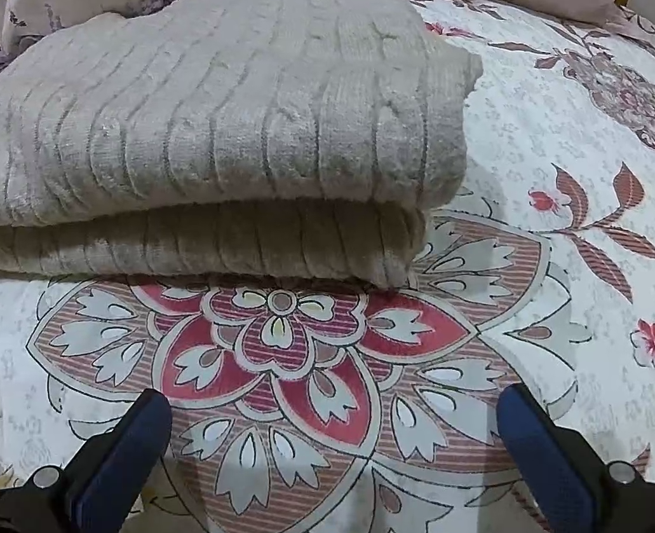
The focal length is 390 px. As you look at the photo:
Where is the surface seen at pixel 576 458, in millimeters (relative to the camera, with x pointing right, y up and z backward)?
(56, -42, -67)

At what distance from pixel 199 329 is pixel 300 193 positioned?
0.183 ft

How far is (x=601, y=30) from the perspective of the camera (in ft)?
0.894

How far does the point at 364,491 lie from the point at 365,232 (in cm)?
7.3

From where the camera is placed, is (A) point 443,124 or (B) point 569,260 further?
(B) point 569,260

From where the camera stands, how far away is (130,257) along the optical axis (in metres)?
0.123

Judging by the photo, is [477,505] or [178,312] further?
[178,312]

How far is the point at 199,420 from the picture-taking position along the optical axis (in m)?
0.106

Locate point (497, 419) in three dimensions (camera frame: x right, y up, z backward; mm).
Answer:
(50, -45, -101)

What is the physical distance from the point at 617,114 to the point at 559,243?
0.486 ft

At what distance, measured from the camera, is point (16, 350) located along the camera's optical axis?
11.6cm

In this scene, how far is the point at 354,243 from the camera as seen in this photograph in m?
0.114

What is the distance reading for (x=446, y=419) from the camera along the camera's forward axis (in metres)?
0.104

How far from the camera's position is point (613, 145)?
0.563ft

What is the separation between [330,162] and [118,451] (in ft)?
0.285

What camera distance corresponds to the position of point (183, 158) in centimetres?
9.7

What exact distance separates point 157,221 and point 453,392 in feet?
0.352

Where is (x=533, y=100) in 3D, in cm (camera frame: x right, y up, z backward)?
(11.7, 9.7, -18.8)

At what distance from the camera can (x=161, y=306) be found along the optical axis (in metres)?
0.126

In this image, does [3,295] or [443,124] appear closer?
[443,124]

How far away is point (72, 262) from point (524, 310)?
16.4cm
